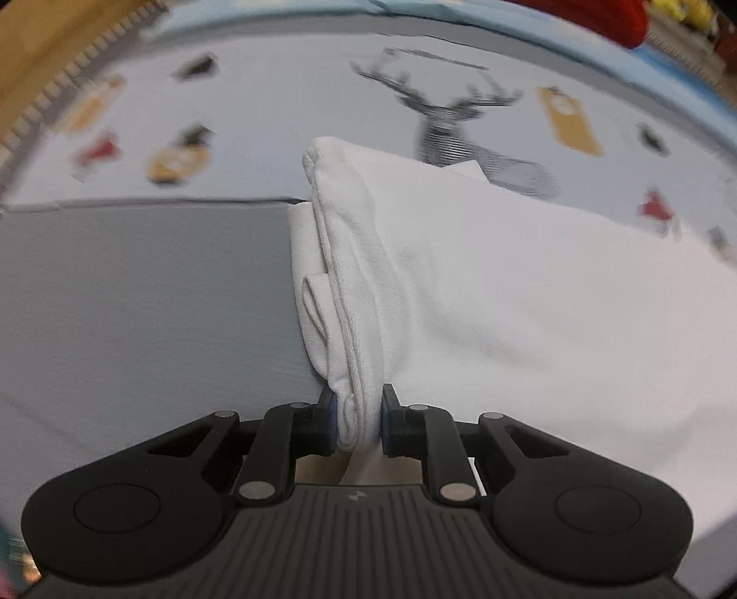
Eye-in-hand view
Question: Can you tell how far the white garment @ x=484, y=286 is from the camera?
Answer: About 18.7 centimeters.

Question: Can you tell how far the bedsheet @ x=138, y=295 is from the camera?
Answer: About 21.2 centimeters.

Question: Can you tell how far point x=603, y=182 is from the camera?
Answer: About 25.9 centimeters.

